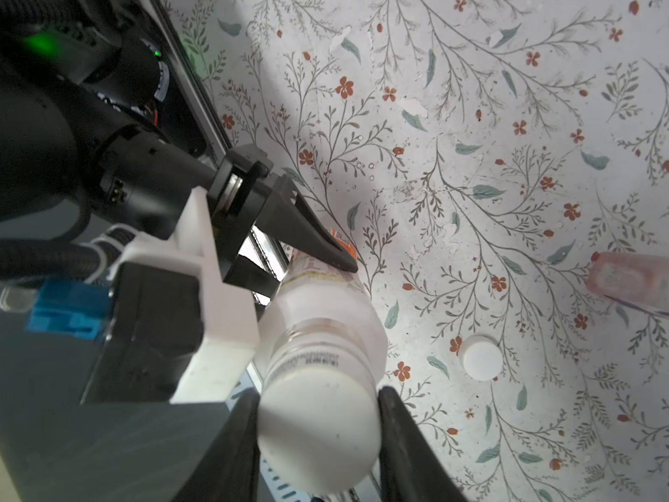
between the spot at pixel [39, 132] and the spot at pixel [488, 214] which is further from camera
spot at pixel [488, 214]

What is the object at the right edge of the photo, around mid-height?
It is a pinkish, translucent object that is partly cut off by the edge of the photo.

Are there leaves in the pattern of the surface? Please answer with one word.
Yes

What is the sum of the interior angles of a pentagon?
The interior angles of a pentagon sum to 540 degrees.

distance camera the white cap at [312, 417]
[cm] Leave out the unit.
8.7

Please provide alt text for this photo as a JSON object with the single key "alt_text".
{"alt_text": "A view between dark gripper fingers of a white container beside a robotic arm, above a surface with a floral pattern."}

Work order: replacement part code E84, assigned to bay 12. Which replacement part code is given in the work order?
Part code E84

